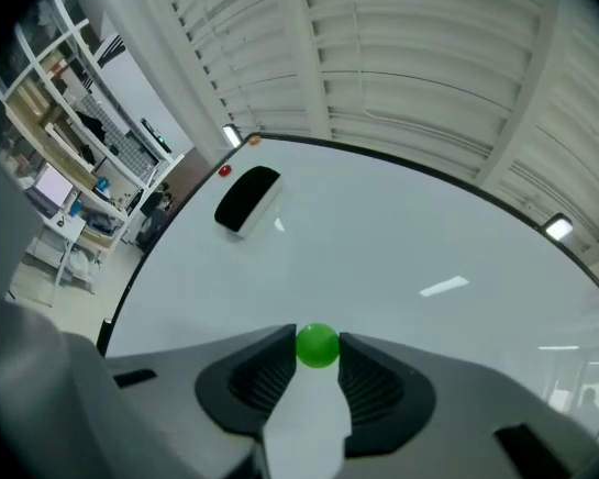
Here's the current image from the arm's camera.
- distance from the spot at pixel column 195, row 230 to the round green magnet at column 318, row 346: 0.27 meters.
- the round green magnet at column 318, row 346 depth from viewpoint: 0.10 meters.
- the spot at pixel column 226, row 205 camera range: 0.23 meters.
